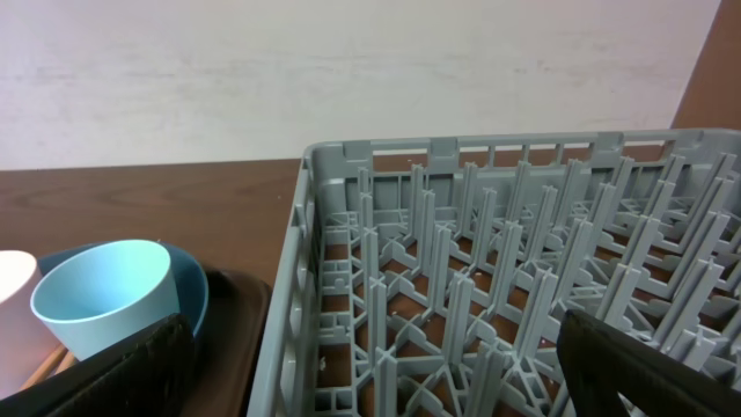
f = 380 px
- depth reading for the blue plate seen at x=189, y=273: 30.5 centimeters.
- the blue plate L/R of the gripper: Left.
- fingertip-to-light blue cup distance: 25.8 centimeters.
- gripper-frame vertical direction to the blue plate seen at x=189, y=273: Down.
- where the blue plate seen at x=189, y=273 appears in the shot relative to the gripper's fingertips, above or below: Above.
